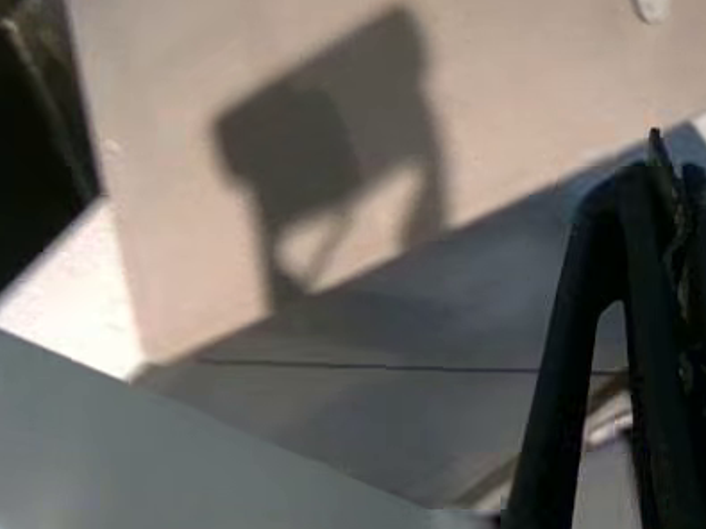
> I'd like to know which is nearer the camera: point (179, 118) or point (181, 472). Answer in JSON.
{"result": "point (181, 472)"}
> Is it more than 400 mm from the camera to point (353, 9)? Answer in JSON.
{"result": true}
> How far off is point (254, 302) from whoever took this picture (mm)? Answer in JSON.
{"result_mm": 624}
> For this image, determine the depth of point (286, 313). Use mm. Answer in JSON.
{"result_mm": 622}
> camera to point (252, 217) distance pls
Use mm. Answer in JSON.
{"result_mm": 639}
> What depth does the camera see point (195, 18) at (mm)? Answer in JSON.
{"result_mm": 687}
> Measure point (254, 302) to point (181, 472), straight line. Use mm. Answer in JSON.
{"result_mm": 210}
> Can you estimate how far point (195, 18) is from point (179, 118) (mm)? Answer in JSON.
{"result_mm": 59}
